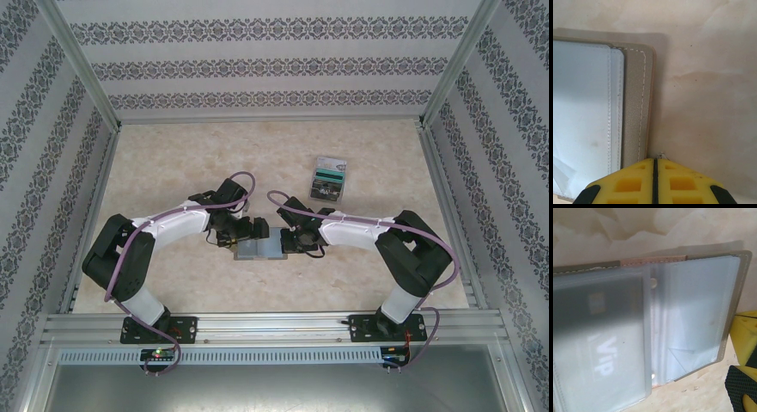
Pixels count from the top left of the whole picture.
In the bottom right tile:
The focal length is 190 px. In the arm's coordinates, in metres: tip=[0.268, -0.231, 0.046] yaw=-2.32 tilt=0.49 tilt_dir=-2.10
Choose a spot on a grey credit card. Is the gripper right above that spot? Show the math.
Grey credit card: pixel (595, 347)
Spot straight below the gripper: (617, 349)
Offset right in the image ~ -0.013 m
Offset up in the image ~ 0.005 m
Image right, in the arm's axes = (cos(yaw), sin(yaw)) = (cos(-2.32), sin(-2.32)) = (-0.681, -0.732)
Image up, in the arm's axes = (-sin(yaw), cos(yaw)) = (0.732, -0.681)
Move = offset right * image right + offset up * image up = -0.013 * (-0.681, -0.732) + 0.005 * (0.732, -0.681) = (0.013, 0.006) m
Goal = tip + move = (0.268, -0.231) + (0.013, 0.006) = (0.281, -0.225) m
Length of the move = sqrt(0.013**2 + 0.006**2) = 0.014 m
Lined up (within 0.02 m)? 0.014 < 0.02, so yes
